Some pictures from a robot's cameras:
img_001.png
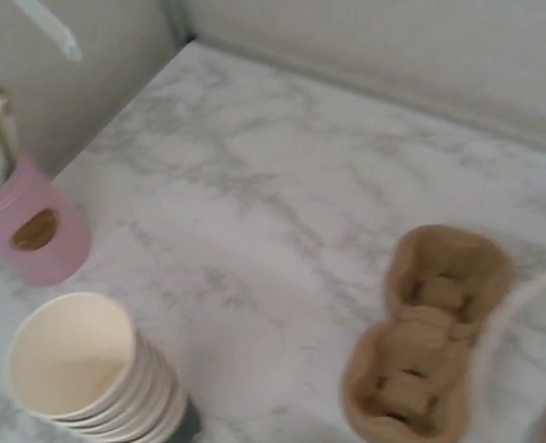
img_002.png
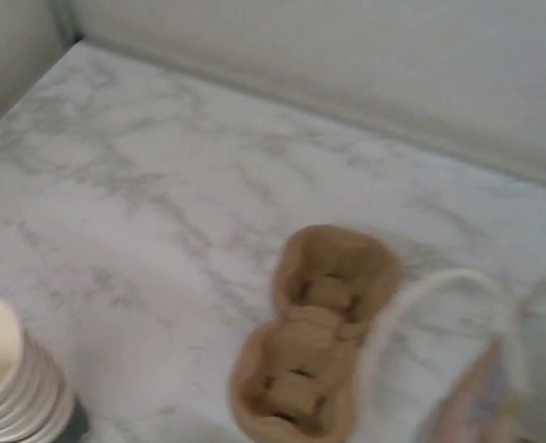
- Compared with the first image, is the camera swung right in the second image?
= yes
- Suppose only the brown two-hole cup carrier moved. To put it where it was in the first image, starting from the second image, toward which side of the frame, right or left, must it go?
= right
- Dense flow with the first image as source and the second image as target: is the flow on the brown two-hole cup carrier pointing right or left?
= left
